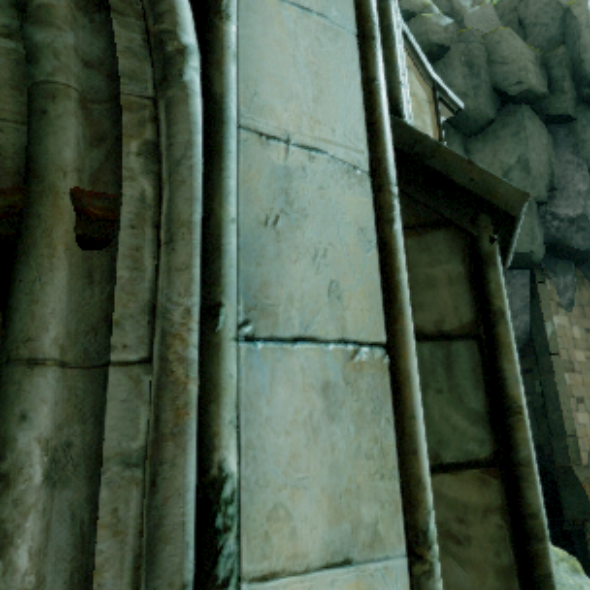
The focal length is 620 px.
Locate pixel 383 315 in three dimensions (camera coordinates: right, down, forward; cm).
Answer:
(24, 5, 163)

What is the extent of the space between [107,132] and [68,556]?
0.88 metres

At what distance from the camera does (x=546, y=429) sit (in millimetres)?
19134

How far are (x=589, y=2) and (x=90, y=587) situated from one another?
24.3 m

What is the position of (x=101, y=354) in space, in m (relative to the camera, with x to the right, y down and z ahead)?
(-0.38, 0.11, 1.34)

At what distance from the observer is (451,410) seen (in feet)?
7.39

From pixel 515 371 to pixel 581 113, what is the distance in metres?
21.3

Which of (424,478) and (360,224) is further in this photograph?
(360,224)

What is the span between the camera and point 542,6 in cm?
2135

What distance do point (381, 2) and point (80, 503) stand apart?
8.20ft

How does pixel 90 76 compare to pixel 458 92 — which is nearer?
pixel 90 76

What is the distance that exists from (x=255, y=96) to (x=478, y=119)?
2009cm

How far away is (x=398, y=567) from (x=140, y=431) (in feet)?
2.13

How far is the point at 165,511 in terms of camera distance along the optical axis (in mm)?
1238

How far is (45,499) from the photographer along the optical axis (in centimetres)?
123

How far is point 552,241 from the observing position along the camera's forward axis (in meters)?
19.7

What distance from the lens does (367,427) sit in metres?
1.51

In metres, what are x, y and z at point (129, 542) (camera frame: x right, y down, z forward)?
(-0.29, 0.44, 1.25)

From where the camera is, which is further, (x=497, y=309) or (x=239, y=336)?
(x=497, y=309)

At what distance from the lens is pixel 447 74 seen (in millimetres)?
19872

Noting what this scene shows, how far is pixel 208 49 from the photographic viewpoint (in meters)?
1.54

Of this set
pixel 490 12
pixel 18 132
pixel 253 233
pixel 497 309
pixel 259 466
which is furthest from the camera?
pixel 490 12

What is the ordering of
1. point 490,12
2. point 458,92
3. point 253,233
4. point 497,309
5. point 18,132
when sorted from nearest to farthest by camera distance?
point 253,233, point 18,132, point 497,309, point 458,92, point 490,12
